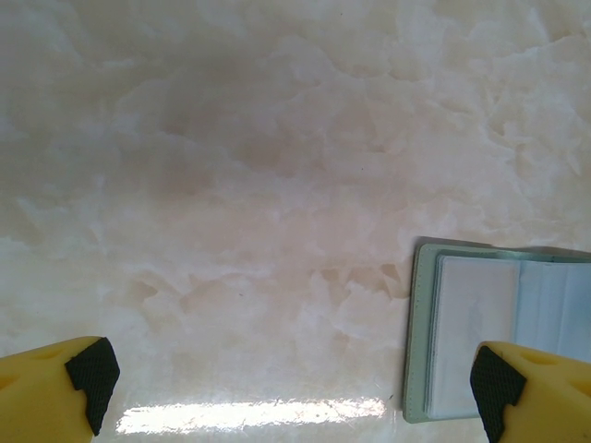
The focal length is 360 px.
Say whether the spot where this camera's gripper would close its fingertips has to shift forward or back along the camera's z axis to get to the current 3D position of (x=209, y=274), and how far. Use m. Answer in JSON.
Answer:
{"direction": "forward", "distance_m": 0.090}

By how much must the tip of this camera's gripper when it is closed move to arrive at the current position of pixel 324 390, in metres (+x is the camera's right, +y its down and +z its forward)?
(0.019, 0.058, 0.108)

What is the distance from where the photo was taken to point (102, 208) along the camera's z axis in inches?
6.70

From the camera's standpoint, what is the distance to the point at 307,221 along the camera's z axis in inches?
7.75

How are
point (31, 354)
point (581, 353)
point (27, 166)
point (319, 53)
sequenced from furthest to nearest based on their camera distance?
point (581, 353) > point (319, 53) > point (27, 166) > point (31, 354)

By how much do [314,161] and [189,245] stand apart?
0.260ft

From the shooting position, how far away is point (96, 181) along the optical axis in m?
0.17

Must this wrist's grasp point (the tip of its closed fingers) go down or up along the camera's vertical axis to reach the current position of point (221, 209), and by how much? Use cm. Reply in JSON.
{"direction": "up", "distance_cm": 4.2}

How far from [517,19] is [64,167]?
28.0cm

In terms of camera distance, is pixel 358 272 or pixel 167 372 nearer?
pixel 167 372

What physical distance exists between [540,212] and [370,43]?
6.21 inches

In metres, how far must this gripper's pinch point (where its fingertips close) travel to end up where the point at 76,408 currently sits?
0.05

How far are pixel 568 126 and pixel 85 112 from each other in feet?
0.97

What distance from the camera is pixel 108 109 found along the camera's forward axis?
0.558 feet

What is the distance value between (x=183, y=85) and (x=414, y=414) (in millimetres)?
221

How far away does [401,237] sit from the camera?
212 millimetres

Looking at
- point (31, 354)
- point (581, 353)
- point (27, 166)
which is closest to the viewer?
point (31, 354)

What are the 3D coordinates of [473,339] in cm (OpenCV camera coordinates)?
(11.0, 6.9, 21.6)

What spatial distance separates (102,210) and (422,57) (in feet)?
0.64

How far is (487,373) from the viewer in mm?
87

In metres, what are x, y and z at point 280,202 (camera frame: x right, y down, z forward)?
(-0.005, -0.012, 0.193)

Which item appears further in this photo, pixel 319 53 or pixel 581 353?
pixel 581 353

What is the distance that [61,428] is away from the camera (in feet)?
0.24

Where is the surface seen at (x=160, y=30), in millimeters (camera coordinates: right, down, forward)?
(-63, -94, 175)

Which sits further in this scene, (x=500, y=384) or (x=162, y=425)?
(x=162, y=425)

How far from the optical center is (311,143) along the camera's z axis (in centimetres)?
19.7

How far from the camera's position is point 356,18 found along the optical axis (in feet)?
0.66
